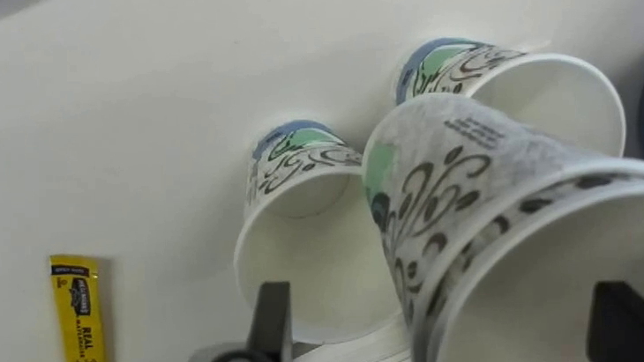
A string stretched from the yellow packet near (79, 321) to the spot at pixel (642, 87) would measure 36.8 cm.
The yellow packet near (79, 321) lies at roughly 38.4 cm from the camera.
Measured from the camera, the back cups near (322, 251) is 36.9 cm away.
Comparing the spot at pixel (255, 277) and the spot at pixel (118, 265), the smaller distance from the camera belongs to the spot at pixel (255, 277).
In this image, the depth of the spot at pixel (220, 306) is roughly 40.4 cm.
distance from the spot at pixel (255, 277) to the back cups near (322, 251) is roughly 7.9 cm
